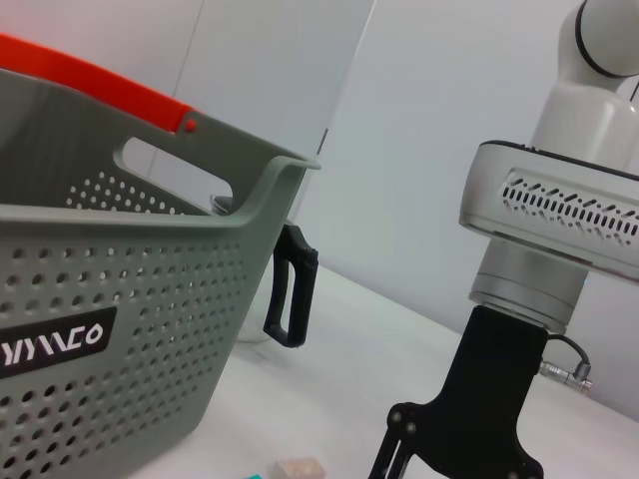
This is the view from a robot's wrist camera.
- the black handle at (294,249) len: 11 cm
- direct distance the orange strip at (23,57)–the black handle at (294,249): 25 cm
- the orange strip vs the black handle at (294,249) farther: the black handle
